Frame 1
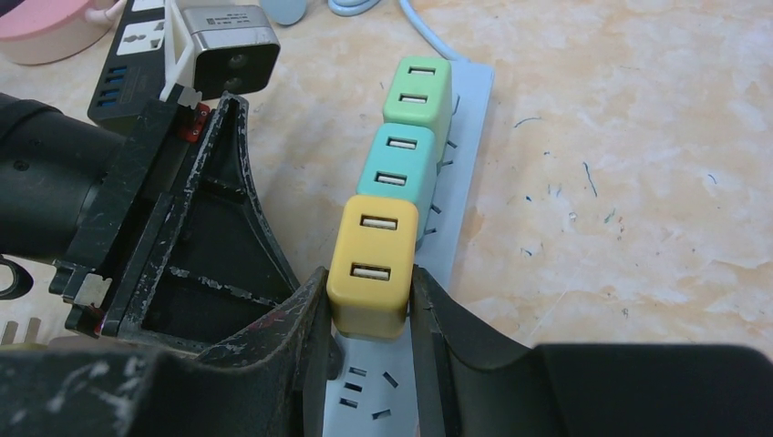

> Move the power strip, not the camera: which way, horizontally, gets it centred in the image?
right
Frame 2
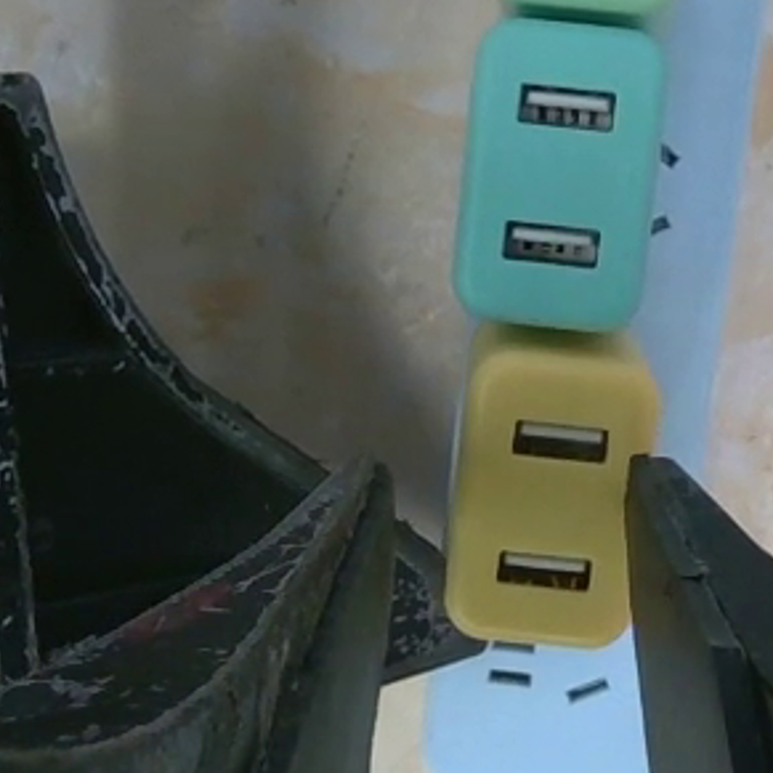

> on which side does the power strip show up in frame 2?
right
